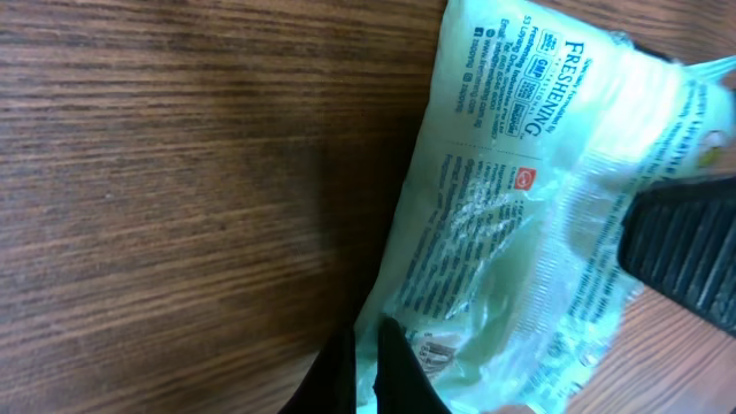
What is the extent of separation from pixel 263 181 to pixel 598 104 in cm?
7.6

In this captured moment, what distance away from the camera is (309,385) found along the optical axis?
0.063 m

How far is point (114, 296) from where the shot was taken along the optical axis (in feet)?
0.234

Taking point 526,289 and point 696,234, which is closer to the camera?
point 696,234

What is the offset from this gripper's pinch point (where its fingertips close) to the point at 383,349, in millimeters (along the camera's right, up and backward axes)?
(4, 5, 19)

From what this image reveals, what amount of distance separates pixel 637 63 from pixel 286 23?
7.6cm

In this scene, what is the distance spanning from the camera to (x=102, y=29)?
6.1cm

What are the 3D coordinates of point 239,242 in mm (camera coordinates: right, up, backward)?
(-28, -8, -82)

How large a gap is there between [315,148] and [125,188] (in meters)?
0.038

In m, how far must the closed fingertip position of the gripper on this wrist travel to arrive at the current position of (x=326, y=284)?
0.017

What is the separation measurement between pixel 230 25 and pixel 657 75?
0.092 m

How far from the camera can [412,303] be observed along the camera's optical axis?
0.302 feet

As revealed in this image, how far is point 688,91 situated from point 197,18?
0.347 feet

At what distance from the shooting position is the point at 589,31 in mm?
78

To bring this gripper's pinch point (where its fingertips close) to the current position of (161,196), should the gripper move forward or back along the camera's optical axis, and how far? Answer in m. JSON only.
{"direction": "back", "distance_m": 0.023}

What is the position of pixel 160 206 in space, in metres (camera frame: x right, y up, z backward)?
(-0.040, 0.000, -0.072)

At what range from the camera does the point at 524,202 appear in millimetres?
87

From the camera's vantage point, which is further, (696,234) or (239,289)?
(239,289)

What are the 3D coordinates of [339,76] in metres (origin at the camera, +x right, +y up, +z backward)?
(-0.007, 0.030, -0.085)

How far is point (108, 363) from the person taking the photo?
0.074 meters

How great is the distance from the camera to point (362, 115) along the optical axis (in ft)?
0.298

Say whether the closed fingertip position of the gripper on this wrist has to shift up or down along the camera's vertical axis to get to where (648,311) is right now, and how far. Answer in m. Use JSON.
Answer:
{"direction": "down", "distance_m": 0.029}

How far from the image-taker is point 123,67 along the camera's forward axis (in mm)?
64

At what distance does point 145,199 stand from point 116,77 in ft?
0.072

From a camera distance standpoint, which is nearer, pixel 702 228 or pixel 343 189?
pixel 702 228
